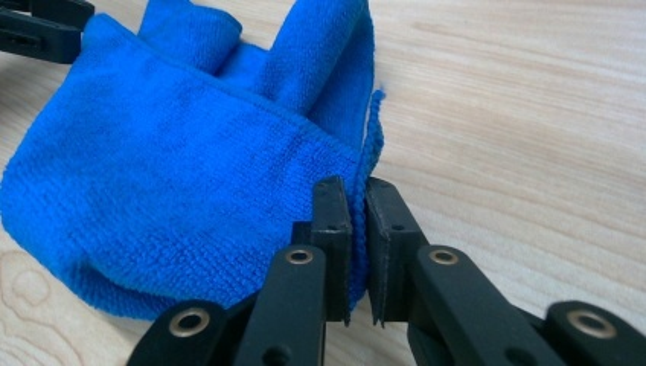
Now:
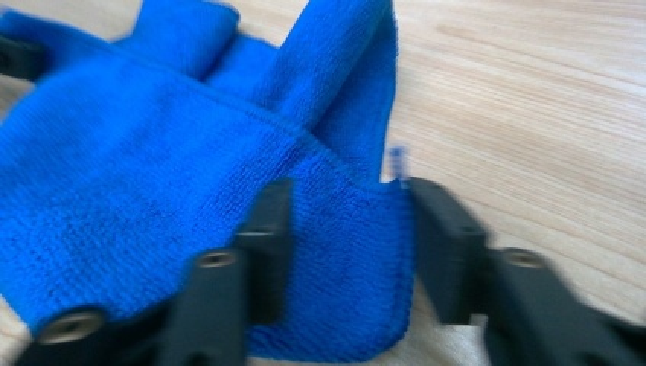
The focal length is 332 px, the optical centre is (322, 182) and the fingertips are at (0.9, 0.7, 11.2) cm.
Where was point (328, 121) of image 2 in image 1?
[313, 114]
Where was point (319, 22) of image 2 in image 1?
[301, 27]
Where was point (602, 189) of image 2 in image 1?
[563, 160]
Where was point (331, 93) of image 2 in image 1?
[315, 92]
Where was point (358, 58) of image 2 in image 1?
[338, 57]
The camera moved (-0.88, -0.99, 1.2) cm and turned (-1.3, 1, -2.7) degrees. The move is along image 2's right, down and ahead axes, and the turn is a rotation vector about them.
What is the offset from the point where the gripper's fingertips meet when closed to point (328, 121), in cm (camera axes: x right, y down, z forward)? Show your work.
In image 1: (313, 114)
Lens distortion: small
Corrected for the turn = (313, 114) rotated by (1.3, -1, 2.7) degrees = (311, 106)
Shift in x = 311 - 328 = -17 px
Pixels from centre = 311 - 322 = -11 px
Depth = (focal length * move right - pixels from centre * move ahead) / shift = (332 * (-0.88) - (-11) * 1.2) / (-17) = (-292.16 - (-13.2)) / (-17) = -278.96 / (-17) = 16.4 cm
Right of the camera = (x - centre x) * depth / focal length = (328 - 322) * 16.4 / 332 = 0.3 cm
Down from the camera = (y - centre y) * depth / focal length = (121 - 182) * 16.4 / 332 = -3.0 cm
From the fingertips = (right, down, depth) - fingertips = (0.3, -3.0, 16.4) - (0.9, 0.7, 11.2) = (-0.6, -3.7, 5.2) cm
Would closing now pinch that exact spot? no
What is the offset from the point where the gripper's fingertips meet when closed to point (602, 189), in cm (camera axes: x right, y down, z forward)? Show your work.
In image 1: (563, 160)
Lens distortion: small
Corrected for the turn = (563, 160) rotated by (1.3, -1, 2.7) degrees = (556, 164)
Shift in x = 556 - 602 = -46 px
Pixels from centre = 556 - 322 = 234 px
Depth = (focal length * move right - pixels from centre * move ahead) / shift = (332 * (-0.88) - 234 * 1.2) / (-46) = (-292.16 - 280.8) / (-46) = -572.96 / (-46) = 12.5 cm
Right of the camera: about 10.7 cm
Down from the camera: about 0.3 cm
From the fingertips = (right, down, depth) - fingertips = (10.7, 0.3, 12.5) - (0.9, 0.7, 11.2) = (9.8, -0.4, 1.3) cm
Would closing now pinch that exact spot? no
